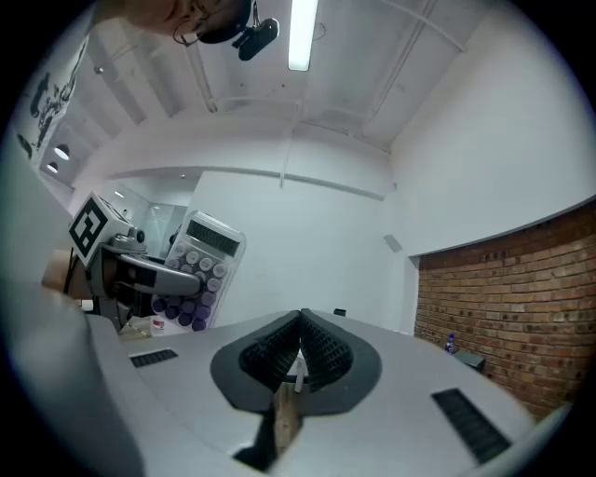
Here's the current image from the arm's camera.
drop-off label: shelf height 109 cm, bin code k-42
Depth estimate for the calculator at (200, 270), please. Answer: about 0.16 meters
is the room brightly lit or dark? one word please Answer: bright
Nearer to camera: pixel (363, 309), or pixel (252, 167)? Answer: pixel (363, 309)
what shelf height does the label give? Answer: the label gives a shelf height of 109 cm.
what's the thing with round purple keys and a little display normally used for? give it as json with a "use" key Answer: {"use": "doing arithmetic"}
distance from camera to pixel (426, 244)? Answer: about 1.15 meters
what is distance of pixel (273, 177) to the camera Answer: about 1.65 meters
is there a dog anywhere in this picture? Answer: no, there's no dog in view.
